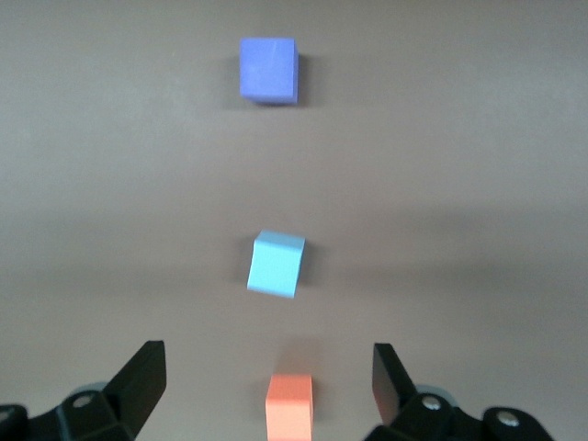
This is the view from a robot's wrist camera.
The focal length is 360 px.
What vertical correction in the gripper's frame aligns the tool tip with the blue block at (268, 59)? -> up 21.2 cm
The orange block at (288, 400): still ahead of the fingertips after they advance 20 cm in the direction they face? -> yes
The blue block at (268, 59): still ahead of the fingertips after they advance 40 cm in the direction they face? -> no
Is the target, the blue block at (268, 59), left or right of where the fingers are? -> left
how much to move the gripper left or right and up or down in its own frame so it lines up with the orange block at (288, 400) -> right 0.4 cm, then down 22.0 cm
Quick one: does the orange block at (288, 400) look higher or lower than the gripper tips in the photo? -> lower
